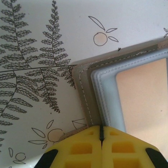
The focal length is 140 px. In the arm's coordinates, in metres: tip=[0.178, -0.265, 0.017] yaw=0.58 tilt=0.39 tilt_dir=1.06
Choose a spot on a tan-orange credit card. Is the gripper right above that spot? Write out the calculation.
Tan-orange credit card: at (142, 99)
Where the gripper would land: (98, 128)
Offset right in the picture ~ 0.030 m
Offset up in the picture ~ 0.021 m
Picture right, in the arm's axes = (cos(yaw), sin(yaw)) = (cos(0.58), sin(0.58)) = (0.836, 0.548)
Picture up, in the arm's axes = (-sin(yaw), cos(yaw)) = (-0.548, 0.836)
Move = offset right * picture right + offset up * picture up = 0.030 * (0.836, 0.548) + 0.021 * (-0.548, 0.836) = (0.014, 0.034) m
Target = tip + move = (0.178, -0.265) + (0.014, 0.034) = (0.192, -0.231) m
Distance to move = sqrt(0.014**2 + 0.034**2) = 0.037 m
Lined up (within 0.02 m)? 0.037 >= 0.02, so no
